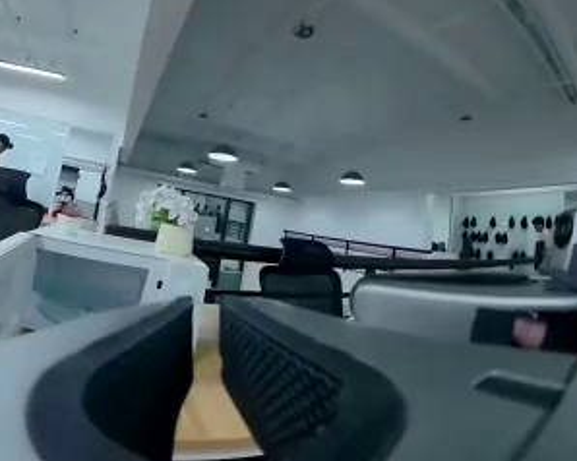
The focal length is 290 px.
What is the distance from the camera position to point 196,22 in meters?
2.154

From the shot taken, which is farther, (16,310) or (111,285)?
(111,285)

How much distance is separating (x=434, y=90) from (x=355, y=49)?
1.299 metres

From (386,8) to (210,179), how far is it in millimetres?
3539

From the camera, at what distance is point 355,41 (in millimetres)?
2522

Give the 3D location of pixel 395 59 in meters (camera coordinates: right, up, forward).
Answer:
(1.216, 1.693, 2.759)

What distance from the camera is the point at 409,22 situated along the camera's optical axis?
7.377 feet

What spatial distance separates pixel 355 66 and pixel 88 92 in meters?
3.969

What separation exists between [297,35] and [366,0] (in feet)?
2.235

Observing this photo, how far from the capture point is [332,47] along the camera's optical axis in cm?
259.1

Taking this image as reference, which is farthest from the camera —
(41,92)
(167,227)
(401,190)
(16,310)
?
(401,190)

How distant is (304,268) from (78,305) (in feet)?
3.175

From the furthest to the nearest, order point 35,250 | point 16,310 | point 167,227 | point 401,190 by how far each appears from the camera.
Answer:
point 401,190
point 167,227
point 35,250
point 16,310

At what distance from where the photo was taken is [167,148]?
420.3 cm

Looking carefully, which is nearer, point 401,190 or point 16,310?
point 16,310

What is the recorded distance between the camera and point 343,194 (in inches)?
204.43

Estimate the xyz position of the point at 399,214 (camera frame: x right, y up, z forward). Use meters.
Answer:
(2.028, 0.248, 5.496)

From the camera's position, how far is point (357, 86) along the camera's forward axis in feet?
10.648

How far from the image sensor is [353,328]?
87 millimetres

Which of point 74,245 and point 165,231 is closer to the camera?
point 74,245

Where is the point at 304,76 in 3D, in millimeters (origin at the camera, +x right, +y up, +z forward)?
(258, 1712, 3067)

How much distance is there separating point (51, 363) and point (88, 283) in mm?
901

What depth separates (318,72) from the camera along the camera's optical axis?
2999 millimetres
